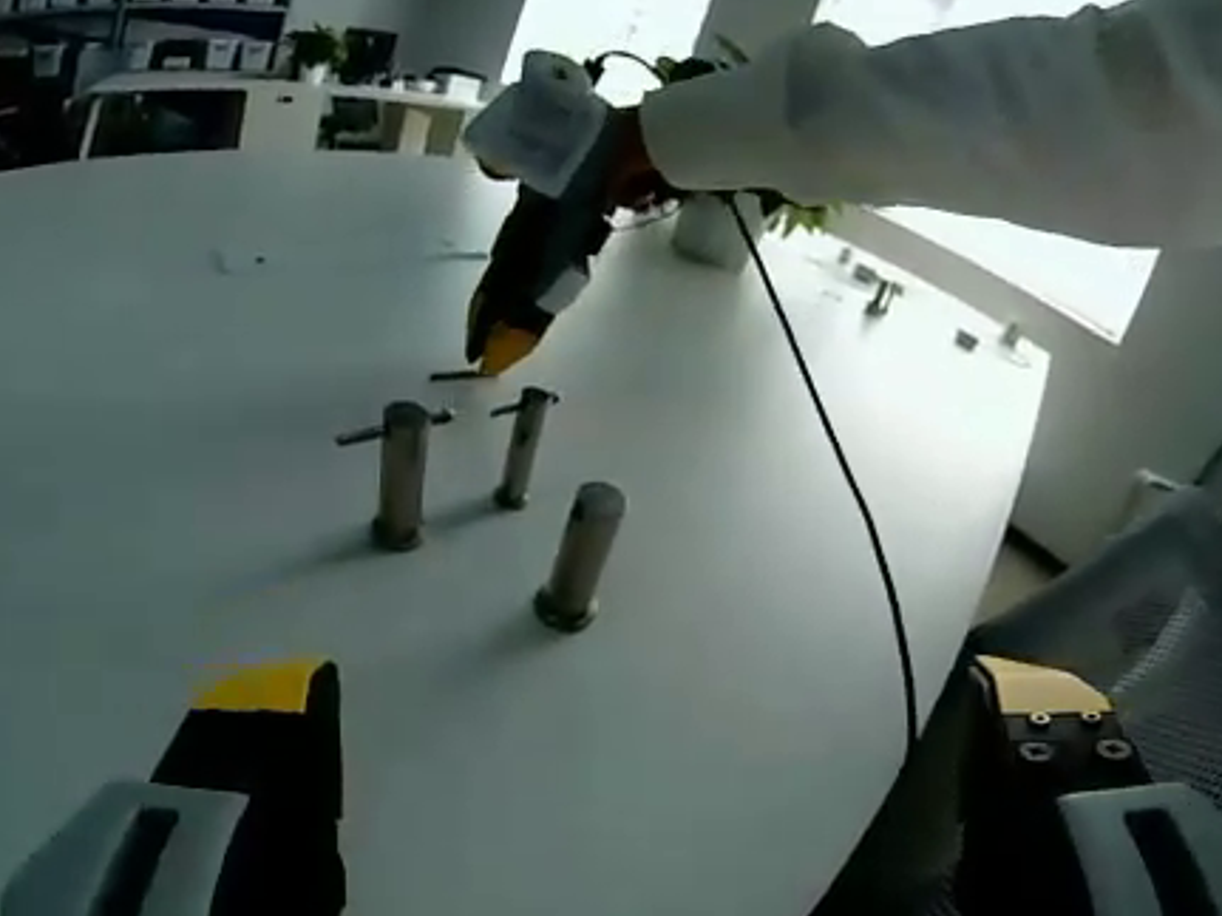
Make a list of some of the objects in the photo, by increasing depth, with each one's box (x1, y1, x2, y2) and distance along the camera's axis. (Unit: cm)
- metal cylinder: [371, 403, 431, 550]; 21.9 cm
- metal cylinder: [536, 482, 627, 632]; 23.5 cm
- metal cylinder: [493, 386, 556, 510]; 26.9 cm
- green potted plant: [584, 34, 839, 272]; 88.3 cm
- green potted plant: [284, 26, 346, 85]; 244.8 cm

